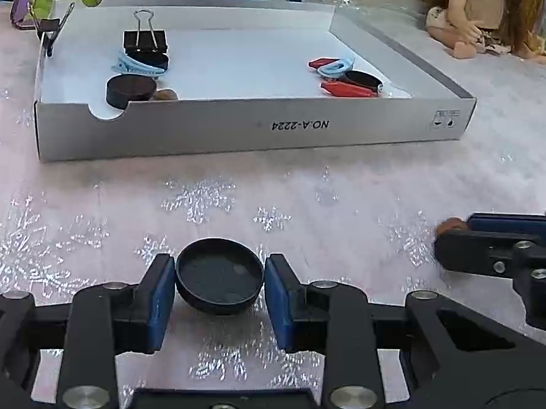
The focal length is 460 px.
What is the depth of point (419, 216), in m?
0.235
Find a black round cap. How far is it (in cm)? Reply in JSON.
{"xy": [125, 88], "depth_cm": 28.8}
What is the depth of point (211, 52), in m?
0.389
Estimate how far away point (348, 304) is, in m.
0.091
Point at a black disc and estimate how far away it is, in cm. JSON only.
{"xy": [217, 273], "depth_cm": 16.7}
